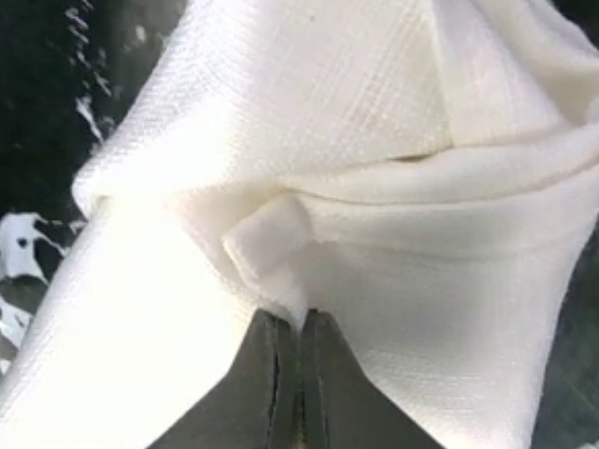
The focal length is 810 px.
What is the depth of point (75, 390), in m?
0.16
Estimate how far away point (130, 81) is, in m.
0.16
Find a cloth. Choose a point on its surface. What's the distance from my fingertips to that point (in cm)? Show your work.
Where the fingertips would meet: pixel (299, 326), depth ≈ 14.9 cm
Cloth: pixel (371, 134), depth ≈ 13.0 cm
Ahead = object depth - fingertip depth = 13.0 - 14.9 = -1.9 cm
Right of the fingertips ≈ 1.2 cm
Down from the fingertips ≈ -3.3 cm
Straight-line distance = √(ahead² + right² + down²) = √((-1.9)² + 1.2² + (-3.3)²) = 4.0 cm
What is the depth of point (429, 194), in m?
0.13
